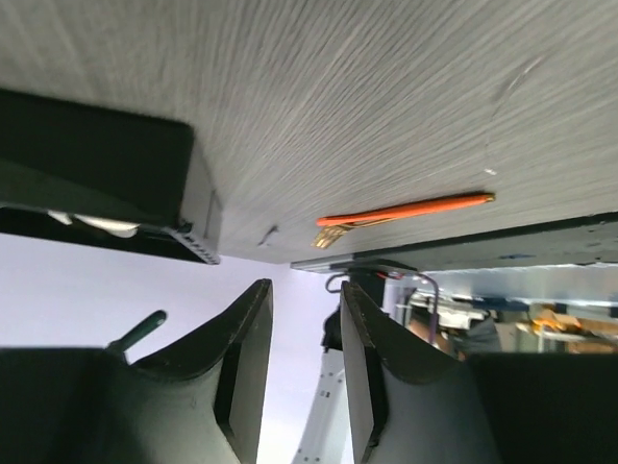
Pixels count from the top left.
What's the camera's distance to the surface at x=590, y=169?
18.4 centimetres from the camera.
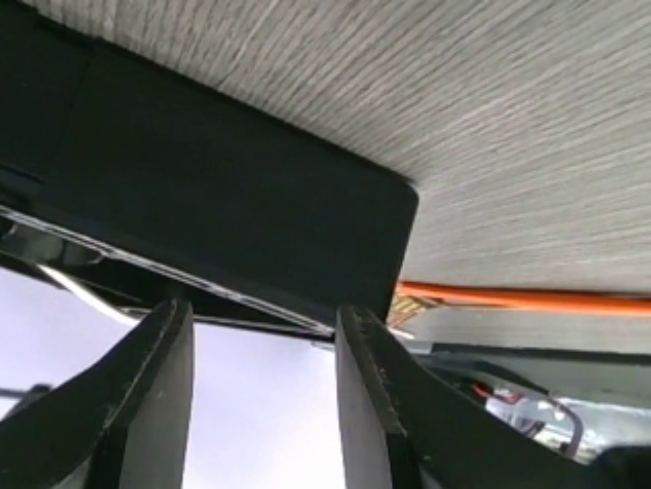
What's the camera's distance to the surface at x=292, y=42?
17.6 centimetres from the camera.
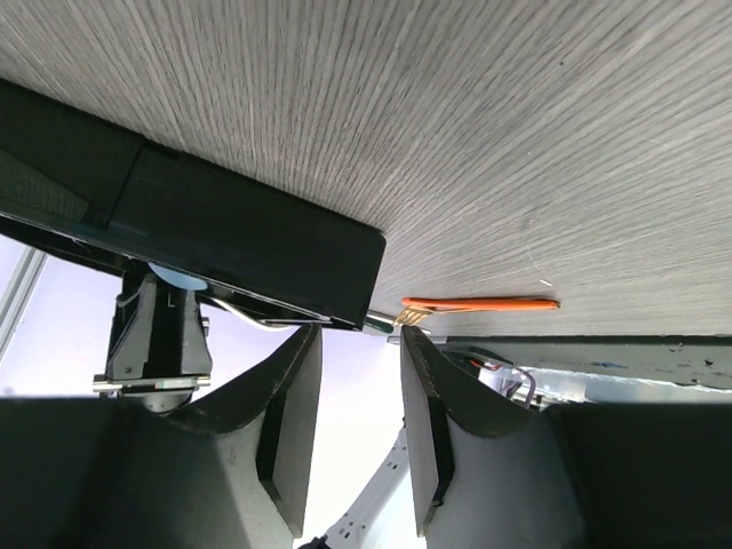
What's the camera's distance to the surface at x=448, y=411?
7.4 centimetres from the camera.
